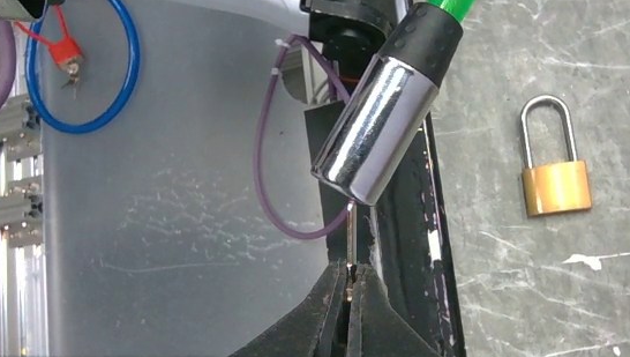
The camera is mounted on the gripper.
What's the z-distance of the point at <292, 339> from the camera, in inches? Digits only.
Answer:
3.4
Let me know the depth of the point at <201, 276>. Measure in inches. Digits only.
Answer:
22.9
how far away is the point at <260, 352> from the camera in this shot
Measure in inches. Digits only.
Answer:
3.2
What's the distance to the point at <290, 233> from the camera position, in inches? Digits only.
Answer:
21.5
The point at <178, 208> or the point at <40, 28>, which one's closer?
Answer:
point at <178, 208>
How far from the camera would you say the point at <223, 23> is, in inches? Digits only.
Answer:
24.6
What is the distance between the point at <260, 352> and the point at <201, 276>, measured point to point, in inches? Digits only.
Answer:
20.5
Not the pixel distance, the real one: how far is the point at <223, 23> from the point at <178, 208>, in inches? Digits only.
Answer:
8.9
